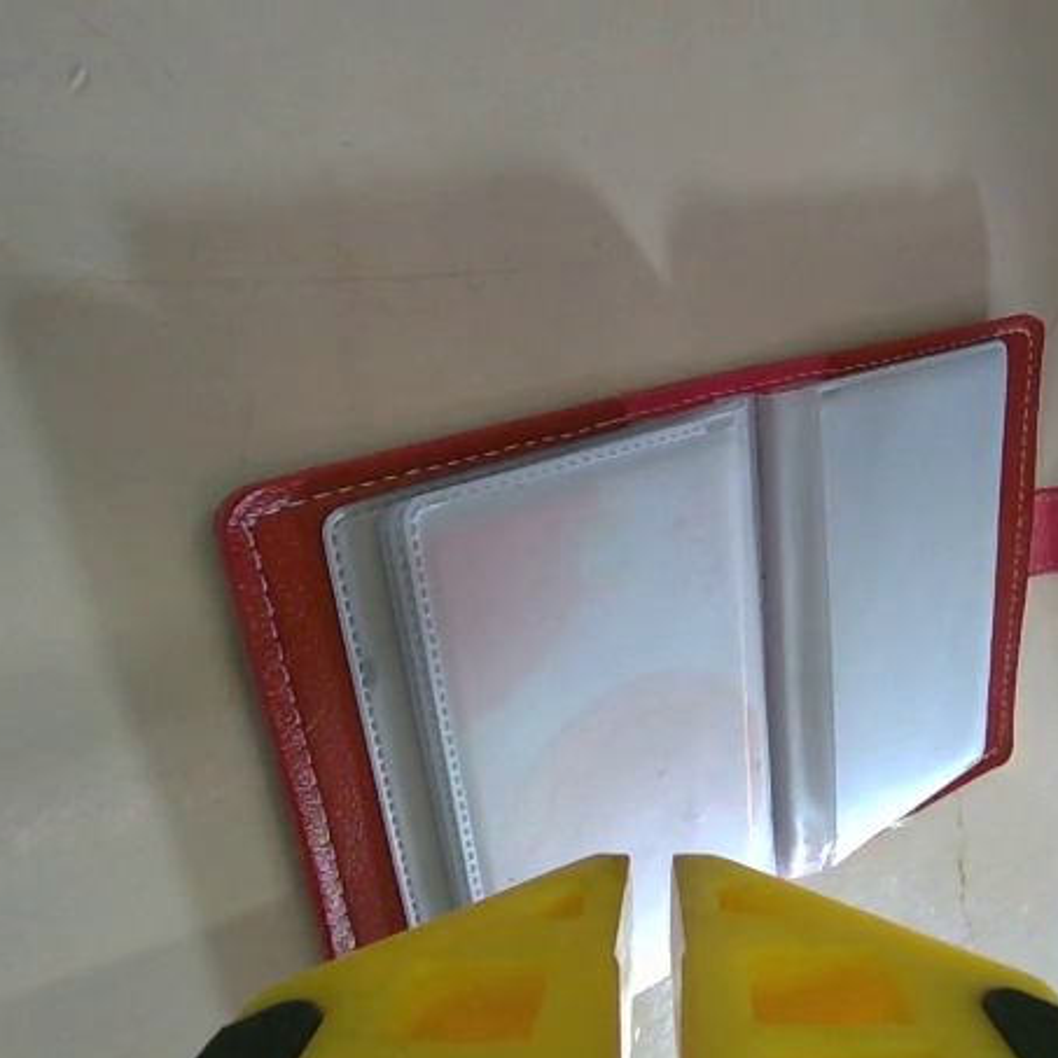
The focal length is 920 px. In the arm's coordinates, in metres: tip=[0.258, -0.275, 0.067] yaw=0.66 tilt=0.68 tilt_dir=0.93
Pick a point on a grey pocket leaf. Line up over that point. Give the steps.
Grey pocket leaf: pixel (589, 631)
Spot straight below the gripper: (473, 761)
Offset right in the picture ≈ 0.018 m
Offset up in the picture ≈ 0.015 m
Picture right, in the arm's axes = (cos(yaw), sin(yaw)) = (cos(0.66), sin(0.66)) = (0.790, 0.613)
Picture up, in the arm's axes = (-sin(yaw), cos(yaw)) = (-0.613, 0.790)
Move = offset right × picture right + offset up × picture up = 0.018 × (0.790, 0.613) + 0.015 × (-0.613, 0.790) = (0.005, 0.023) m
New position = tip + move = (0.258, -0.275) + (0.005, 0.023) = (0.263, -0.252) m
Length of the move = √(0.005² + 0.023²) = 0.024 m
Lined up before moving (within 0.02 m)? 0.024 ≥ 0.02, so no
